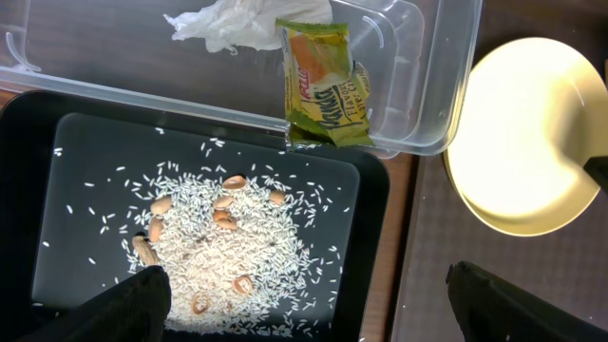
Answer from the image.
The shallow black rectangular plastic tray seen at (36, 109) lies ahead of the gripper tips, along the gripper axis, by 13.5 centimeters.
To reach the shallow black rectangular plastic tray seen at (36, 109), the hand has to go left.
